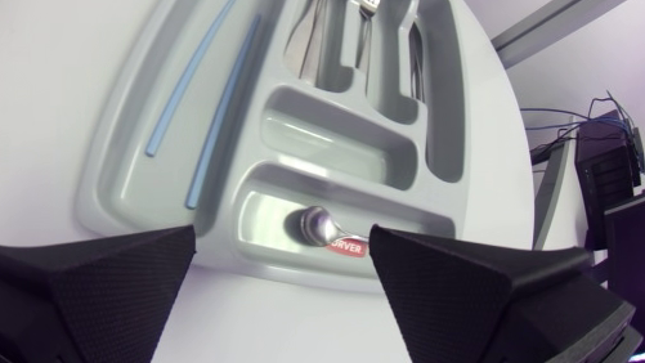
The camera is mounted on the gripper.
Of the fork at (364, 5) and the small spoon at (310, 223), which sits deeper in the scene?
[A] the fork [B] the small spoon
[A]
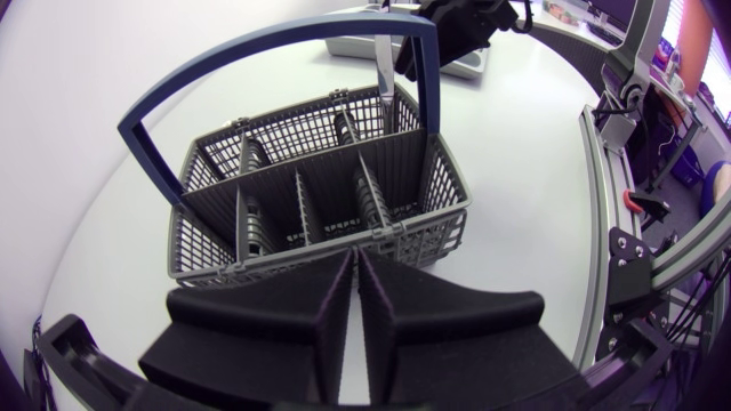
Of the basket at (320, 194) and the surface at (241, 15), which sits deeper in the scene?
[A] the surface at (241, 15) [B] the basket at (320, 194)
[A]
